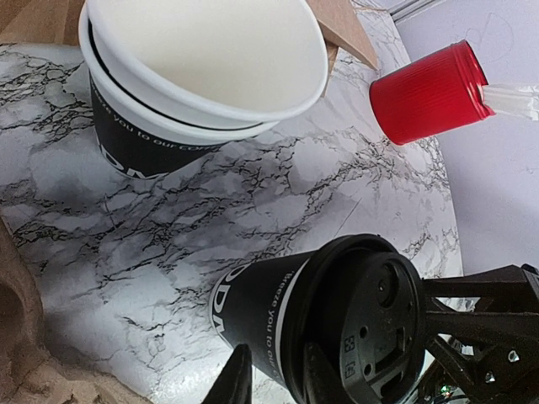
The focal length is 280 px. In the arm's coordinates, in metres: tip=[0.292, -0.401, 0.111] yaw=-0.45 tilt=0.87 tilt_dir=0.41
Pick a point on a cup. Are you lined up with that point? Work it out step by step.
Cup: at (269, 307)
Spot straight below the gripper: (183, 312)
Error right in the image ≈ 0.008 m
Error up in the image ≈ 0.015 m
Image right, in the arm's axes = (cos(yaw), sin(yaw)) = (cos(-0.45), sin(-0.45)) = (0.900, -0.435)
Image up, in the arm's axes = (-sin(yaw), cos(yaw)) = (0.435, 0.900)
Move = error right · image right + error up · image up = 0.008 · (0.900, -0.435) + 0.015 · (0.435, 0.900) = (0.014, 0.010) m
New position = tip + move = (0.292, -0.401) + (0.014, 0.010) = (0.306, -0.391) m
Distance to move = √(0.014² + 0.010²) = 0.017 m
Lined up (within 0.02 m)? 0.017 < 0.02, so yes
